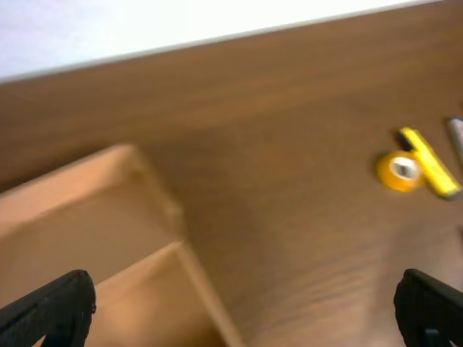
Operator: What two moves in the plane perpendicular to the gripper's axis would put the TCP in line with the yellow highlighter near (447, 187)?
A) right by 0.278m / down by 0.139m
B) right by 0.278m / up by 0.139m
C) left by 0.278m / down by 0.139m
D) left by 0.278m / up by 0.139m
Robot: A) right by 0.278m / down by 0.139m
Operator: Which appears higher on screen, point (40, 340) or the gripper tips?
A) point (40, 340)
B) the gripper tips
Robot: B) the gripper tips
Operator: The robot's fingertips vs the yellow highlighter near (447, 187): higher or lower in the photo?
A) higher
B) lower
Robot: B) lower
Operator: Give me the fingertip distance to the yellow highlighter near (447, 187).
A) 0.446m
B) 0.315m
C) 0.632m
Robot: A) 0.446m
